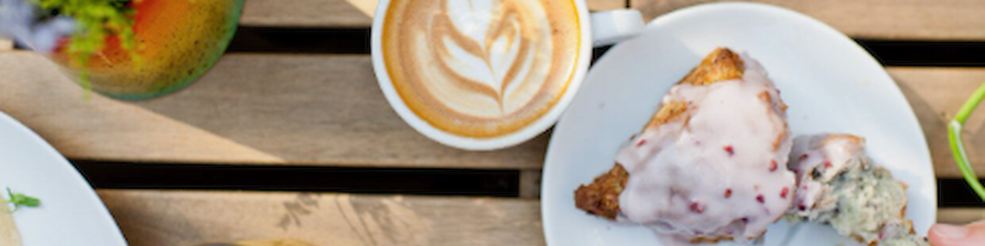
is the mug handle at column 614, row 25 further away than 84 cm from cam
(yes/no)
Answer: No.
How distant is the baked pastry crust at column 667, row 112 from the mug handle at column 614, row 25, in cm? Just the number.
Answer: 5
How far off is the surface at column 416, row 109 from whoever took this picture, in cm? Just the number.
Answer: 54
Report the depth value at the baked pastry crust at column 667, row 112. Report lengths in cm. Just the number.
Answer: 56
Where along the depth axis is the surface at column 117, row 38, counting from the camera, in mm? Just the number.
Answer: 494
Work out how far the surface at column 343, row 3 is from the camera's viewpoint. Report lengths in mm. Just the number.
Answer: 589
